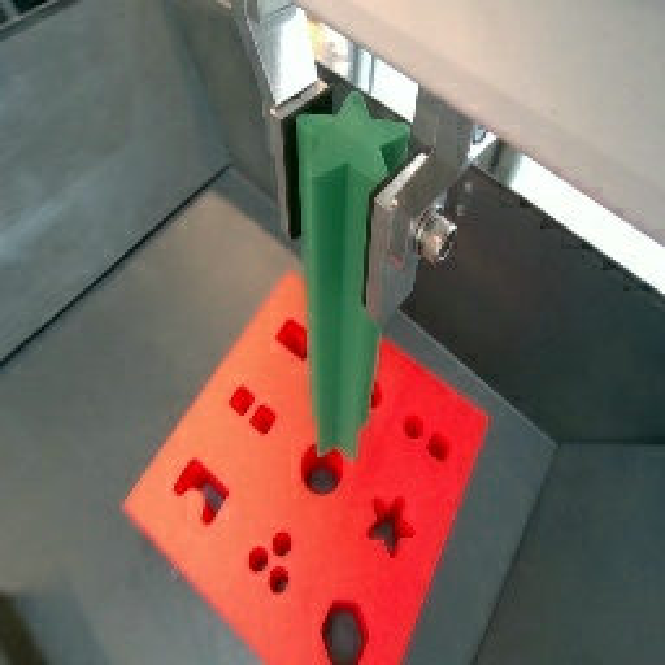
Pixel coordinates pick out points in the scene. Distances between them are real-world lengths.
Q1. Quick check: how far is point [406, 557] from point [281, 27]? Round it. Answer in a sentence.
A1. That's roughly 29cm.

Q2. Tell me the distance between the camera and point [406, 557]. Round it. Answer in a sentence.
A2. Point [406, 557] sits about 32cm away.

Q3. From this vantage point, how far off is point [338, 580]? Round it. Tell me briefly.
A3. 31cm from the camera.

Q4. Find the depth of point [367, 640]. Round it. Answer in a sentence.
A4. The camera is 30cm from point [367, 640].

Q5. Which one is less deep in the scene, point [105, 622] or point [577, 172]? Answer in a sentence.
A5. Point [577, 172] is closer to the camera.

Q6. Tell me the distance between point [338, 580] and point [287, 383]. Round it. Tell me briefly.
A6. approx 14cm

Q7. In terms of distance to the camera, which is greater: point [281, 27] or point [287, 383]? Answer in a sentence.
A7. The farther one is point [287, 383].

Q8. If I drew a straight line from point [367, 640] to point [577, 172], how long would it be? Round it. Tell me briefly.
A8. Close to 30cm.

